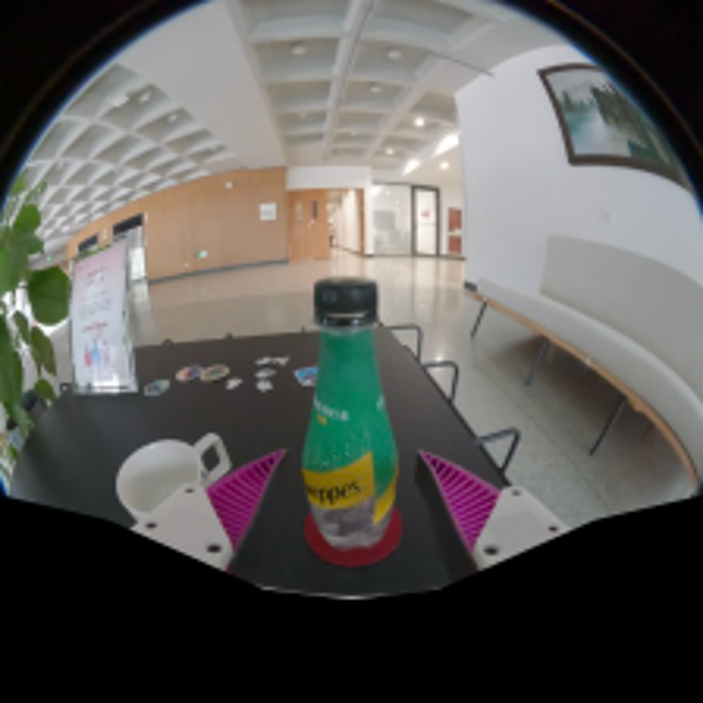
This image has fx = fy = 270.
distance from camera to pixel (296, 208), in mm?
It's 6604mm away.
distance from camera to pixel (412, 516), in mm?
It's 226mm away.
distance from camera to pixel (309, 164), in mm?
It's 6247mm away.
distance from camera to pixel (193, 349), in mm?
It's 610mm away.
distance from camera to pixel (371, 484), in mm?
It's 144mm away.
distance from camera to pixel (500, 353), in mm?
It's 1489mm away.
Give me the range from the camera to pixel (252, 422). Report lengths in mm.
Its depth is about 368mm.
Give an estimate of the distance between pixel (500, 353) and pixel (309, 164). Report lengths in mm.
About 7314mm, straight-line.
